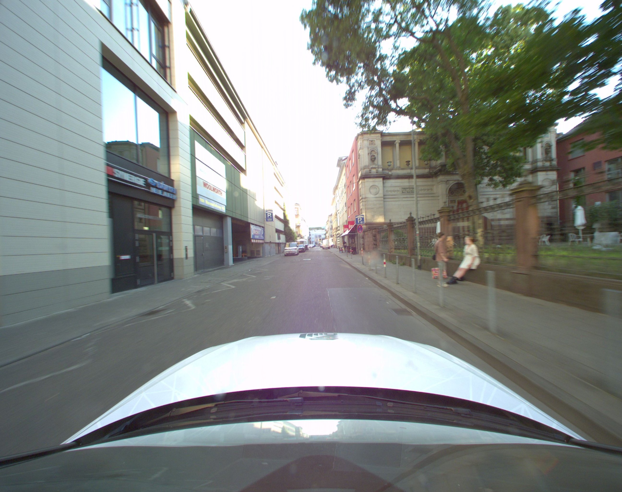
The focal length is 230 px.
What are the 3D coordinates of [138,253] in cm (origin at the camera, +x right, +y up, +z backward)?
(-721, -34, -948)

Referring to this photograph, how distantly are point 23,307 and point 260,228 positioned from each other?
23557 millimetres

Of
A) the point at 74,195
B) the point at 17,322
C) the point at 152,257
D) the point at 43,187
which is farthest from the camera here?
the point at 152,257

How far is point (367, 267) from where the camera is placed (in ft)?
43.3

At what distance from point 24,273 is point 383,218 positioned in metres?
23.5

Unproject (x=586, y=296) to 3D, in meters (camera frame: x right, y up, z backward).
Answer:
(4.84, -0.90, -4.15)

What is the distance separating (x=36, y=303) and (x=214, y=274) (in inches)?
292

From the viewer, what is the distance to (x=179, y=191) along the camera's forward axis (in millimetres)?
11714

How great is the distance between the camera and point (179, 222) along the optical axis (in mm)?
11746

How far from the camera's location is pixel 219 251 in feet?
60.6

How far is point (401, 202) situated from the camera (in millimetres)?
24837

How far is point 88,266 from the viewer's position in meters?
6.90

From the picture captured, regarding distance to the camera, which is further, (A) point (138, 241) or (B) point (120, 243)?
(A) point (138, 241)

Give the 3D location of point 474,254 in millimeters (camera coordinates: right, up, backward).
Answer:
(4903, -306, -7168)

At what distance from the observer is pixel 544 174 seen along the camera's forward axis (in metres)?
23.9

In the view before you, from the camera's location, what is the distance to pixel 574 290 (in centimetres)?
435

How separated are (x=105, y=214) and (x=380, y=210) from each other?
71.0ft

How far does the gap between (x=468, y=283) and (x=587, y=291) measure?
9.20 ft

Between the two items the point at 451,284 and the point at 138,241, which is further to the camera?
the point at 138,241

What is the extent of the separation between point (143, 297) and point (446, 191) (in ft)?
86.0

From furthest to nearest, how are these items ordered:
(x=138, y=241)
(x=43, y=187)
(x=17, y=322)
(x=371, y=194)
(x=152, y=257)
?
(x=371, y=194), (x=152, y=257), (x=138, y=241), (x=43, y=187), (x=17, y=322)

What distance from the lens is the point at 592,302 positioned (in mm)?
4061
